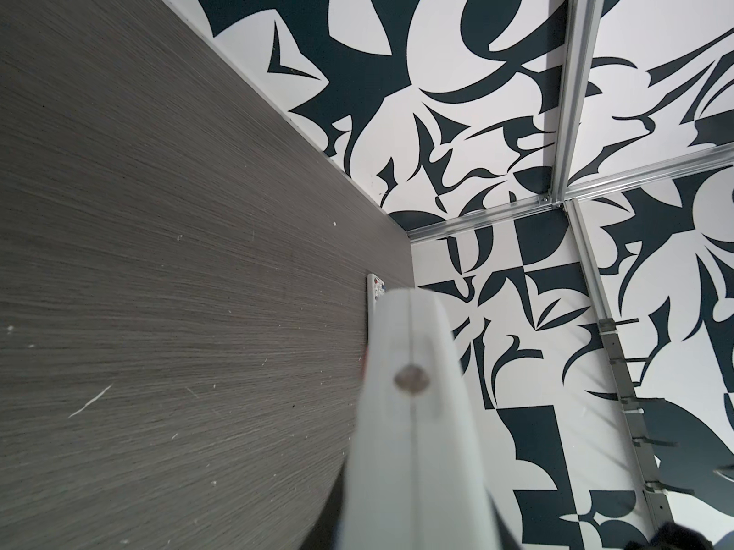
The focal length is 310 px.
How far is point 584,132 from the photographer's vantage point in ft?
1.807

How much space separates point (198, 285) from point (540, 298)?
753mm

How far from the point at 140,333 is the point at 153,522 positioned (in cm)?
12.1

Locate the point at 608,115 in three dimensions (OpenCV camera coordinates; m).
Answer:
(0.450, -0.279, 0.510)

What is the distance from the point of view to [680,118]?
1.716ft

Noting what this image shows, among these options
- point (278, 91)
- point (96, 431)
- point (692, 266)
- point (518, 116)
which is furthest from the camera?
point (692, 266)

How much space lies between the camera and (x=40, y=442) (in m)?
0.200

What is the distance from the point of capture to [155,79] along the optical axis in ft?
0.965

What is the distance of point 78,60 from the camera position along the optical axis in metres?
0.246

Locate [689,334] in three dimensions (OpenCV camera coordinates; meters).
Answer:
(0.708, 0.123, 0.594)

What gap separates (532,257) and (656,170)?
34.4 cm

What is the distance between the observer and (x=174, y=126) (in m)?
0.302

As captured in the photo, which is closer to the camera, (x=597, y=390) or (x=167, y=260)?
(x=167, y=260)

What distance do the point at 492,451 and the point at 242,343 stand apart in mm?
691

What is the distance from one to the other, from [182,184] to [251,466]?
25.1 centimetres

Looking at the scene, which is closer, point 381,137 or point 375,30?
point 375,30

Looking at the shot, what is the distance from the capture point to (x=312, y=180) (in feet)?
1.602

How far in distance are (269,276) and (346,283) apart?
171mm

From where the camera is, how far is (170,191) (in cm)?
28.9

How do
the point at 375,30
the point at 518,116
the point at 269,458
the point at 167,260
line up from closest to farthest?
1. the point at 167,260
2. the point at 269,458
3. the point at 375,30
4. the point at 518,116

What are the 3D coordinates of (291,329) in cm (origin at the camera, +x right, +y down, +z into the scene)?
(-8.7, 6.1, 39.0)

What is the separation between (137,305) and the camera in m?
0.253

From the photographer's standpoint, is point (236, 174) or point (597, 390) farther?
point (597, 390)
